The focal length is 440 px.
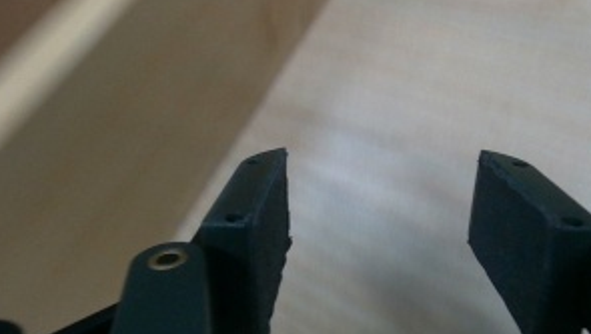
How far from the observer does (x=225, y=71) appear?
0.150 m

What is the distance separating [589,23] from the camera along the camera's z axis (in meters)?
0.165

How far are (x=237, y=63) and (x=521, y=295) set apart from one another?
117 mm

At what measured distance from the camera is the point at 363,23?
188 mm

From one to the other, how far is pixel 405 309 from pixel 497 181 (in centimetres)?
6.1

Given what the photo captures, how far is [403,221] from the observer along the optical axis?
14.2 centimetres

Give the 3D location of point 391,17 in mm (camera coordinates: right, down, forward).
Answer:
(42, -66, 186)

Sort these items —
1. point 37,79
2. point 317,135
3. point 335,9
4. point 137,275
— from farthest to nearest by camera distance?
point 335,9 > point 317,135 > point 37,79 > point 137,275

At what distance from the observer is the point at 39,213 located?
4.20 inches

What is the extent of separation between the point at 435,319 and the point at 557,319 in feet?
0.197

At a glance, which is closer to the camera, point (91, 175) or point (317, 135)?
point (91, 175)

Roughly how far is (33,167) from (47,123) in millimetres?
10

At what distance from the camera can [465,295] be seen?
0.128 m

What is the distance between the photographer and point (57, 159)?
0.106 m

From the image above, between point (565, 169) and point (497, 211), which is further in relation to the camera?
point (565, 169)

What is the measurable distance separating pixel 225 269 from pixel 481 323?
0.289ft

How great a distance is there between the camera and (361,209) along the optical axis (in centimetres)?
14.7

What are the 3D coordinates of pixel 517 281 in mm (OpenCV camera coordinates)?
(41, 21, 76)

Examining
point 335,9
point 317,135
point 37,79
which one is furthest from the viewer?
point 335,9

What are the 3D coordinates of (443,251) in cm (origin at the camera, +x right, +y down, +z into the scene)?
(4.7, 2.7, 13.5)

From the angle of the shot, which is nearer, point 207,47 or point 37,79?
point 37,79

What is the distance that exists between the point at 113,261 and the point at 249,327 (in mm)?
74

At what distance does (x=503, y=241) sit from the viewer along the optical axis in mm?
82
